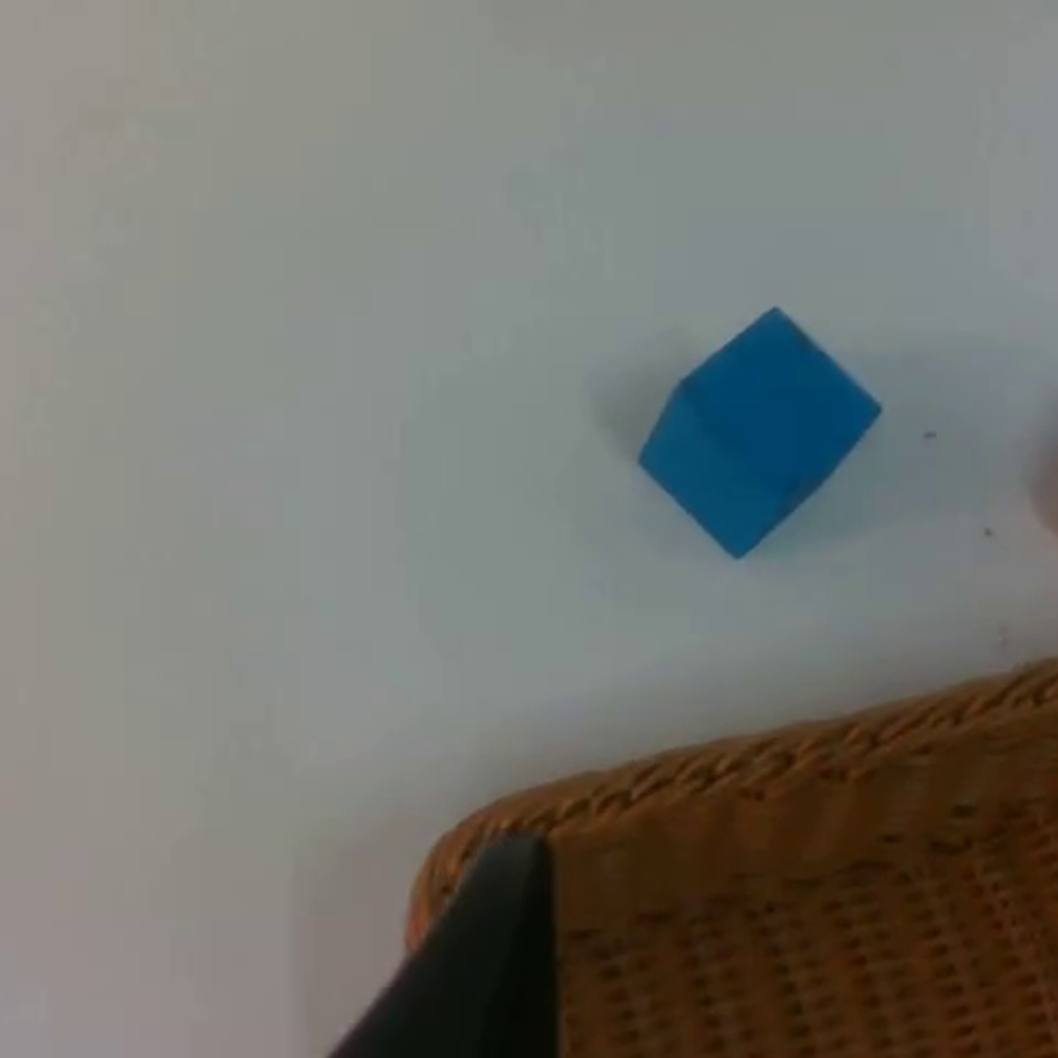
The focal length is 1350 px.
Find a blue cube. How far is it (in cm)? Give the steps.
Location: (756, 427)
Opposite edges: (680, 504), (829, 355)
Size in the image = √((829 - 680)² + (504 - 355)²) = 211 px
Physical size ≈ 6.7 cm
Depth = focal length · physical size / size in the image = 1350 · 6.7 / 211 = 42.9 cm
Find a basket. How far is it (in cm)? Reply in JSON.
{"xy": [1032, 860], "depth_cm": 41.2}
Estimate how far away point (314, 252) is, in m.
0.47
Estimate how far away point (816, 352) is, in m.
0.43
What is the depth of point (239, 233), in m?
0.47
